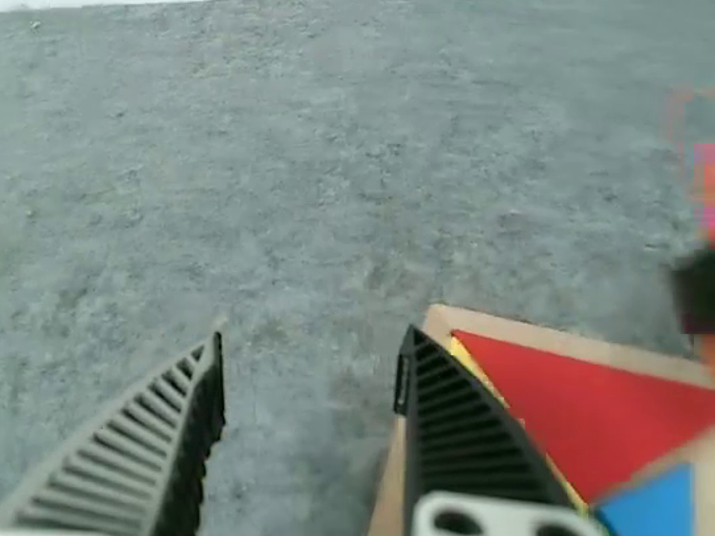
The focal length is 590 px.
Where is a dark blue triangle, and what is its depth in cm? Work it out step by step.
Position in the image: (649, 516)
Edges: (598, 515), (693, 515)
Apparent span = 693 - 598 = 95 px
Real span ≈ 2.6 cm
Depth = focal length * real span / apparent span = 590 * 2.6 / 95 = 16.1 cm
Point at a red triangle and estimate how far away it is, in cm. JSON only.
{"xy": [602, 420], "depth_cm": 18.2}
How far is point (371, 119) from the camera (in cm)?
27.4
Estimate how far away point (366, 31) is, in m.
0.31
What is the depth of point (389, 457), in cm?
18.8
